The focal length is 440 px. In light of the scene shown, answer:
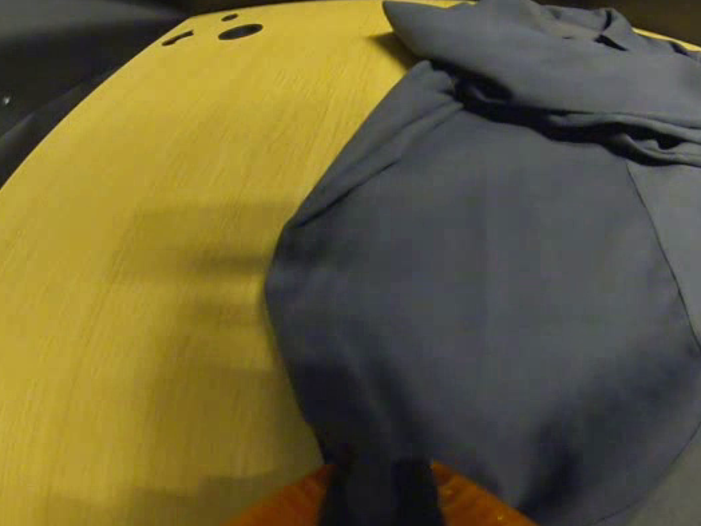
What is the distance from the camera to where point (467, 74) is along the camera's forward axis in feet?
0.856

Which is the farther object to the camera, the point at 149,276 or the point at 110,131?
the point at 110,131

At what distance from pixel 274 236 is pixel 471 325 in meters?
0.106

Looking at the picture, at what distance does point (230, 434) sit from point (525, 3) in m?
0.569

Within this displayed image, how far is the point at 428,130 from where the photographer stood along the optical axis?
0.831 feet

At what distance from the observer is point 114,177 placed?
0.264 m

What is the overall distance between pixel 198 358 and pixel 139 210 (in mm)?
122

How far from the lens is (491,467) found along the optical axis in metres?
0.127

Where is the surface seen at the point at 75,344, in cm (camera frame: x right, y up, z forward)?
(-13.8, -4.3, 17.8)

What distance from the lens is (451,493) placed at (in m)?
0.107

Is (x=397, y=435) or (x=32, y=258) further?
(x=32, y=258)

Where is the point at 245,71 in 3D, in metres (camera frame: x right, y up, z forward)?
(-0.099, 0.200, 0.350)

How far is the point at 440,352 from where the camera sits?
0.157 metres

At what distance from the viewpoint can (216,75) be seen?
1.164 feet

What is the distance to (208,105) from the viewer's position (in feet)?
1.029

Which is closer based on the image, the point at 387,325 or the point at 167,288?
the point at 387,325

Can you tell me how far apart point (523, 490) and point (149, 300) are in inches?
7.32
